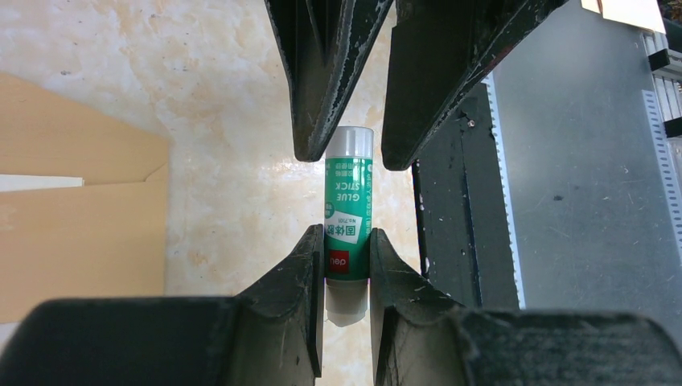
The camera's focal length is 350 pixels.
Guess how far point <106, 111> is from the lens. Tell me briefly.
Point <106, 111> sits about 264 millimeters away.
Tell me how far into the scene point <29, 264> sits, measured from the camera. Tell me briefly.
The depth is 229 millimeters.
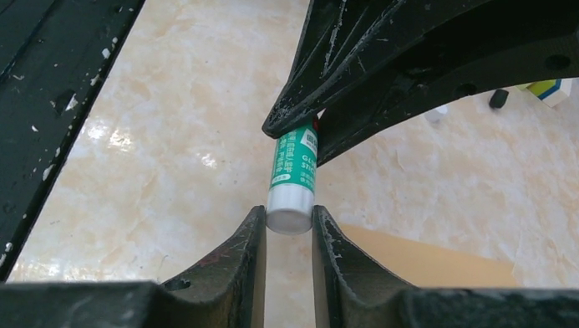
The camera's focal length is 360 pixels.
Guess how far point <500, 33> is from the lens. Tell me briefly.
Point <500, 33> sits about 129 millimeters away.
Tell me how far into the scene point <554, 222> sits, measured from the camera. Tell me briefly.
The depth is 450 millimeters.
